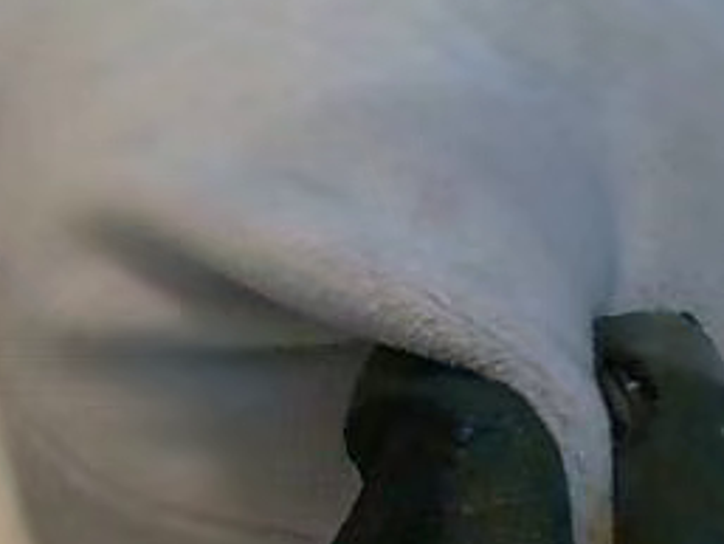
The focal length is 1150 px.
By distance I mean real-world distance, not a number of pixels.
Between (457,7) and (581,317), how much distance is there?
0.053 m

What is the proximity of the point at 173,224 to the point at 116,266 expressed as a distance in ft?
0.053

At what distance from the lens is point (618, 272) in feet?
0.340

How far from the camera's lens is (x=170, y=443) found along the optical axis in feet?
0.393

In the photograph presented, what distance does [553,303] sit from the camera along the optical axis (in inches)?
3.27

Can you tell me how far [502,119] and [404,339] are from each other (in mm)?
34

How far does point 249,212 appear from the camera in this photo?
90 mm

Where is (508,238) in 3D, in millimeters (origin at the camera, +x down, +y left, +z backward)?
(-2, -11, -88)

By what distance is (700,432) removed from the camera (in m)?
0.073

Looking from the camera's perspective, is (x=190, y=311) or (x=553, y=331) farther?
(x=190, y=311)

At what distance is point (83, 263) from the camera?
12.0 cm

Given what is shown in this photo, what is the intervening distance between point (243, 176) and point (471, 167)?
0.062 feet

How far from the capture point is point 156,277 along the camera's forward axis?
0.360ft

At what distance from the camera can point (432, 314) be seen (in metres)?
0.079

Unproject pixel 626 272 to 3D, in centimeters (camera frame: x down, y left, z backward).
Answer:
(0.0, -2.4, -10.4)

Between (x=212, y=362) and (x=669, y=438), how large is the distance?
49mm

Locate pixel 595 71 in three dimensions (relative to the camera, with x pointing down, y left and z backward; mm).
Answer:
(-21, -25, -123)

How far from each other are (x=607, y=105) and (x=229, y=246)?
4.8cm

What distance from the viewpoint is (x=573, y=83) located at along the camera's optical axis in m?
0.119
